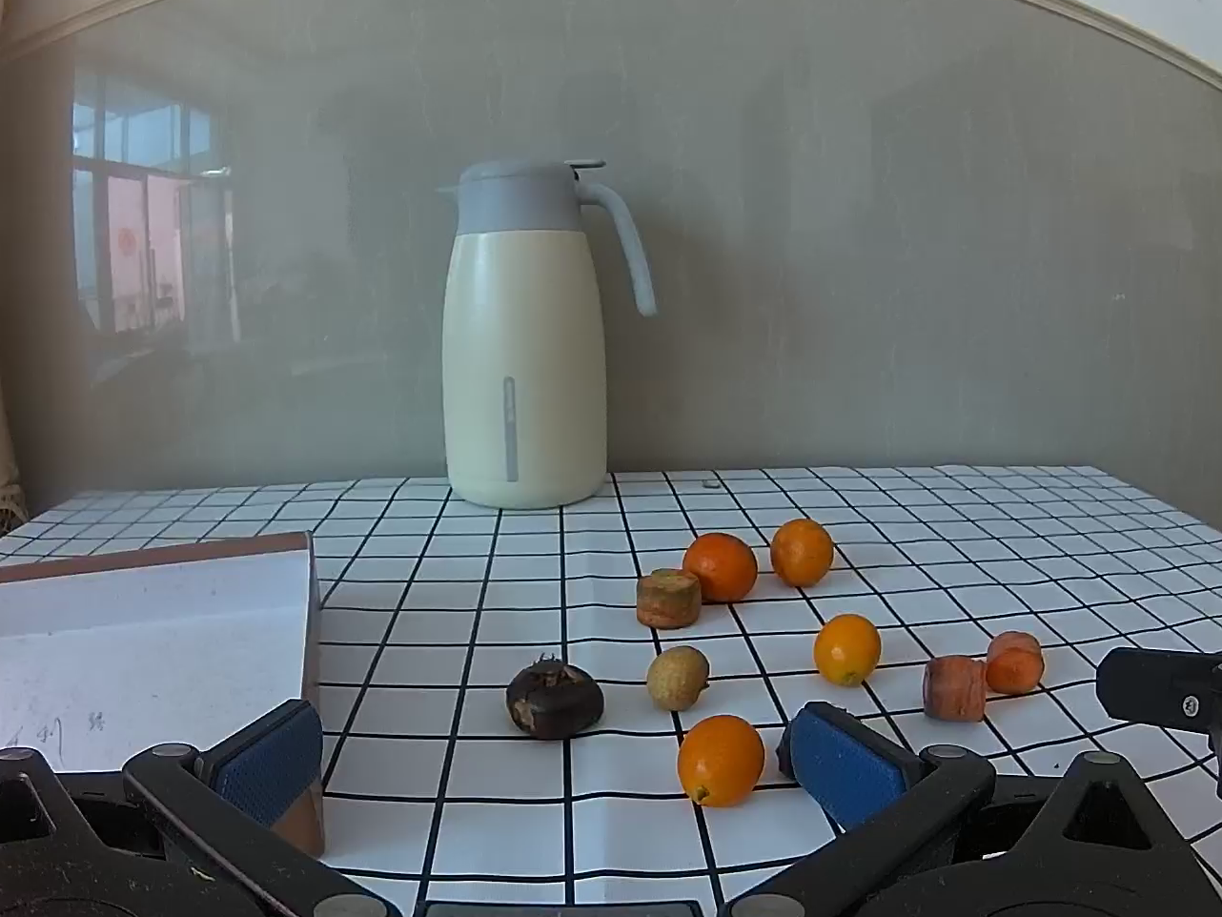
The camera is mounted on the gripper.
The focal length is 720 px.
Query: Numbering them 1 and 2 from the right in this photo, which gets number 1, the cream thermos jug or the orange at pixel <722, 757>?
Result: the orange
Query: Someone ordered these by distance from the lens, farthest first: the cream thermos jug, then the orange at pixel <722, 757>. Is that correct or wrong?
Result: correct
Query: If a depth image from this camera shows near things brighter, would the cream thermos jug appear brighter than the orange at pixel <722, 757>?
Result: no
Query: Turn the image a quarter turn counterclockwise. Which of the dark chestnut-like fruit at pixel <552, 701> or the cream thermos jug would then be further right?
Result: the dark chestnut-like fruit
